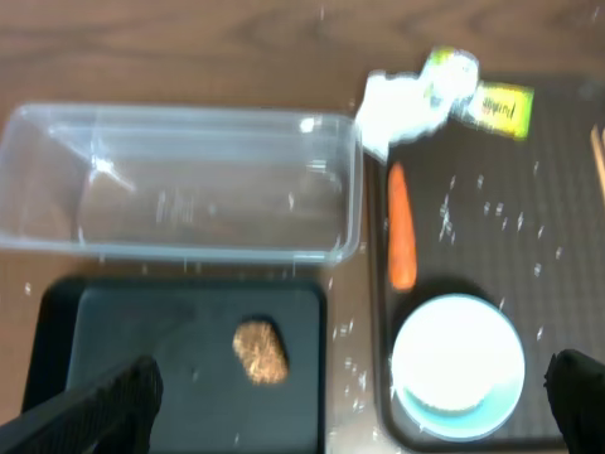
<question>If the frame stays fixed, which way must the picture move to put the white round bowl at x=458, y=352 in the centre, left or right?
1: right 2: left</question>
<answer>2</answer>
<question>To keep clear of the carrot, should the operator jog the gripper to the right or left, as seen in the camera image?
1: left 2: right</question>
<answer>1</answer>
<question>To keep clear of the carrot, should the operator jog the gripper to the left or right, as seen in the camera image?
1: right 2: left</question>
<answer>2</answer>
